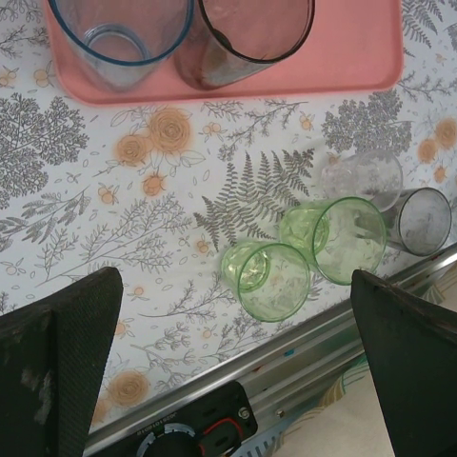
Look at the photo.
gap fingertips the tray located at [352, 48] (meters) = 0.381
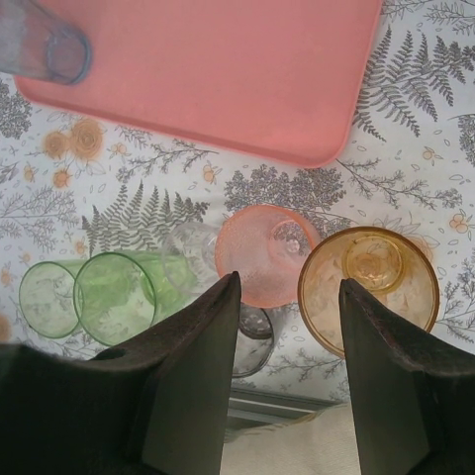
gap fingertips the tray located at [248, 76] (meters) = 0.288
